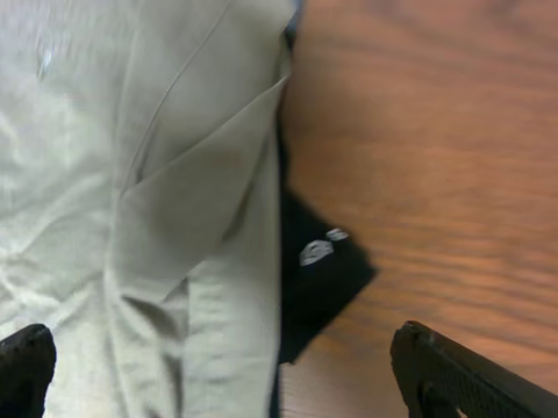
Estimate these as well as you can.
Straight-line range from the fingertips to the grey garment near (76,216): 6.2 in.
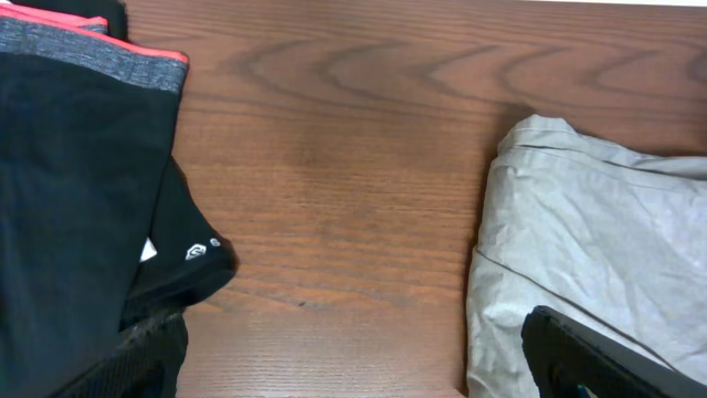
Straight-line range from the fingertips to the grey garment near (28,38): 17.3 in.
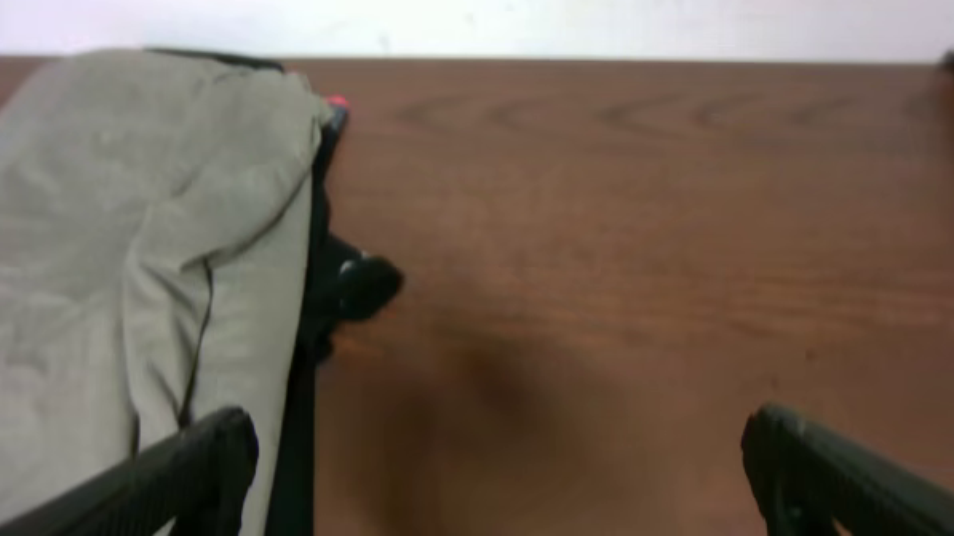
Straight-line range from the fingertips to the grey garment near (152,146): 15.8 in.
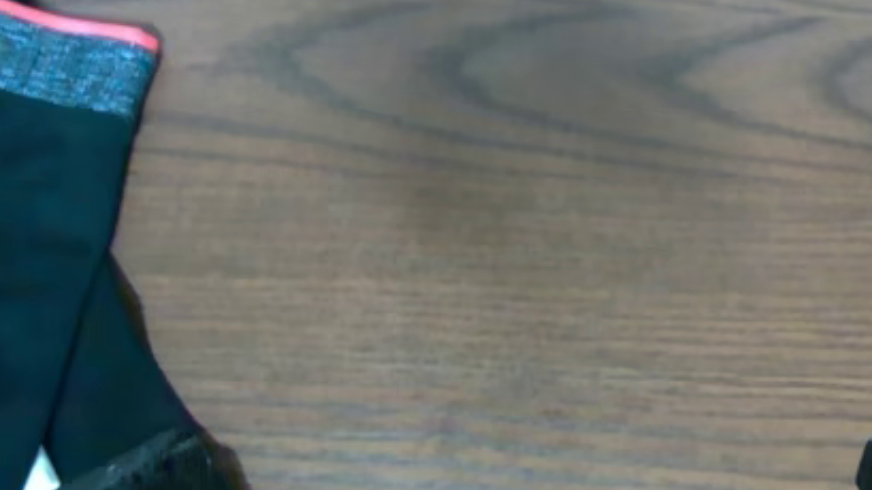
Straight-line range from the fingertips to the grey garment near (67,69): 13.0 in.
